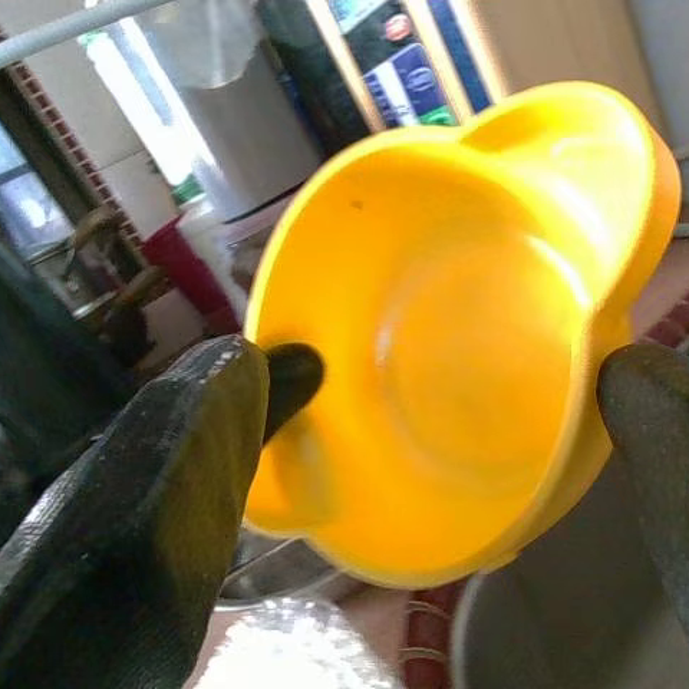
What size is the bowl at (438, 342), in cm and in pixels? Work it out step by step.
Real size ≈ 11.8 cm
Edges: (369, 581), (510, 96)
Size in the image = √((510 - 369)² + (581 - 96)²) = 505 px
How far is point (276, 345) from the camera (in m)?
0.174
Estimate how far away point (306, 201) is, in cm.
16.0
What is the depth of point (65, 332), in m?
0.474
